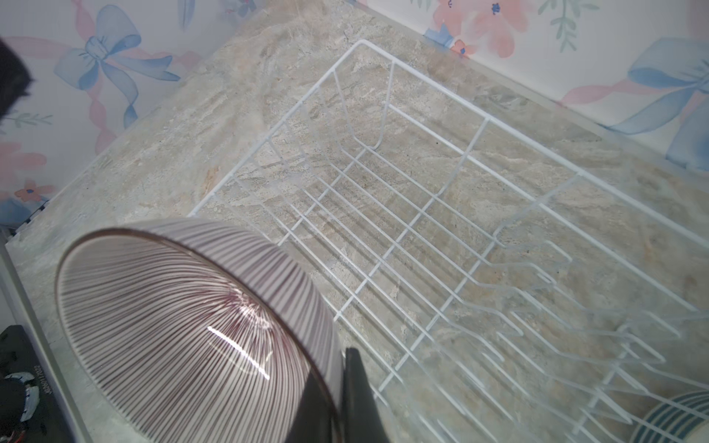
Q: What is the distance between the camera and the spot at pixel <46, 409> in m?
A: 0.313 meters
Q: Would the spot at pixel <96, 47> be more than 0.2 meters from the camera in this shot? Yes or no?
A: yes
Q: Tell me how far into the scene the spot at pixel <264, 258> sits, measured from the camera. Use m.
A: 0.077 meters
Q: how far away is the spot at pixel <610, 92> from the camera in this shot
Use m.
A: 0.318 meters
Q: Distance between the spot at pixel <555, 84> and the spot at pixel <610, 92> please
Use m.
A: 0.059 meters
